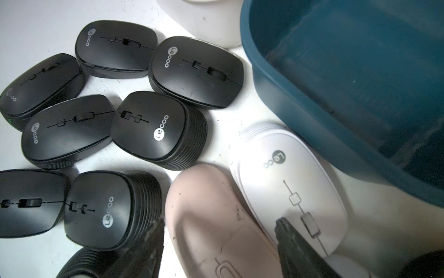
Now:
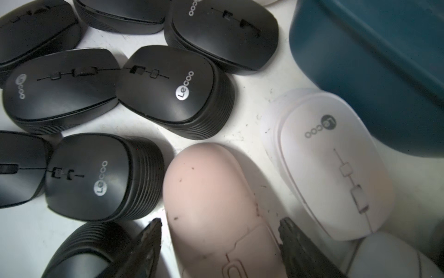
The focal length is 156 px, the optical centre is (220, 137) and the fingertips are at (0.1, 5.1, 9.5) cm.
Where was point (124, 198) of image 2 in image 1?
[127, 229]
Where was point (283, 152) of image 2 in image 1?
[242, 183]
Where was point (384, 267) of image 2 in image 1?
out of view
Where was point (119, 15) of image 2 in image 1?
[112, 67]
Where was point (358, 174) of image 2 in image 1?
[307, 203]
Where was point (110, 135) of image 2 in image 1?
[114, 173]
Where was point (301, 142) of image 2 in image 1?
[254, 175]
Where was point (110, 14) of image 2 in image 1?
[105, 66]
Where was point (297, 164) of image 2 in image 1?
[254, 194]
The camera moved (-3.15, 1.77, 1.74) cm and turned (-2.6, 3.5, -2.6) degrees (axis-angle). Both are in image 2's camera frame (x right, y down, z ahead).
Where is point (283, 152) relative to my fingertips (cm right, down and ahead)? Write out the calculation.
Same point in image 1: (242, 183)
Lens distortion: small
With the camera's turn undone = (242, 183) rotated by (2.6, -3.5, 2.6) degrees = (230, 176)
Shift in x = 230 - 283 = -53 px
Pixels from centre = 230 - 220 = 10 px
Depth = (focal length * move right - pixels from centre * move ahead) / shift = (156 * (-3.15) - 10 * 1.74) / (-53) = (-491.4 - 17.4) / (-53) = -508.8 / (-53) = 9.6 cm
Right of the camera = (x - centre x) * depth / focal length = (283 - 220) * 9.6 / 156 = 3.9 cm
Down from the camera = (y - centre y) * depth / focal length = (152 - 137) * 9.6 / 156 = 0.9 cm
Offset = (right, down, depth) - fingertips = (3.9, 0.9, 9.6) - (0.1, 5.1, 9.5) = (3.8, -4.2, 0.1) cm
Between the fingers? no
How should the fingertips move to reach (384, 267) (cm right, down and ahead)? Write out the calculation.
Same point in image 1: out of view, so can't triangulate
Depth by eye ~ 8.8 cm
Right of the camera ~ 9.2 cm
Down from the camera ~ 6.8 cm
Offset = (right, down, depth) - fingertips = (9.2, 6.8, 8.8) - (0.1, 5.1, 9.5) = (9.1, 1.7, -0.7) cm
Between the fingers? no
